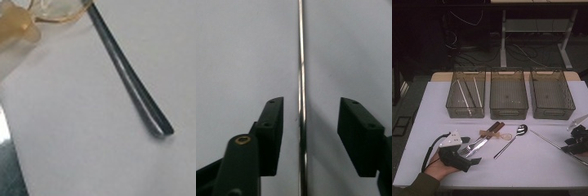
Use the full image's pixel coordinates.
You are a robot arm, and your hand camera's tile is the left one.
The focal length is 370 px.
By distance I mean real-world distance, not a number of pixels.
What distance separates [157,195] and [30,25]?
0.101 meters

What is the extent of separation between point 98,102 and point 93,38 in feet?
0.160

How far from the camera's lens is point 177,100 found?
19.2 centimetres

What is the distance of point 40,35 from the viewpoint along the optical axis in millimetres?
194

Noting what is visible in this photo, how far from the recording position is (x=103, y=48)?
0.209 metres

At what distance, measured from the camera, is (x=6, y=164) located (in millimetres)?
140

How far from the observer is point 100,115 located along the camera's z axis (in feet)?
0.568

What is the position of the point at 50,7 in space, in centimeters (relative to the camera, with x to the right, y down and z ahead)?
(-2.9, -5.4, 22.5)

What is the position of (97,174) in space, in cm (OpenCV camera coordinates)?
(-0.1, 3.1, 15.0)

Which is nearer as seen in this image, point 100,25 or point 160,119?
point 160,119

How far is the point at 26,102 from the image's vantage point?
169 mm

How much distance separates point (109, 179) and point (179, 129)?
0.047m

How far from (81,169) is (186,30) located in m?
0.128

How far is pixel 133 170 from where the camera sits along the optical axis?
0.156 meters

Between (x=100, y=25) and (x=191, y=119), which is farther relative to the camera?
(x=100, y=25)

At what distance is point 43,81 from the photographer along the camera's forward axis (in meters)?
0.181

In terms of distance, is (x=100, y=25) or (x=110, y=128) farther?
(x=100, y=25)
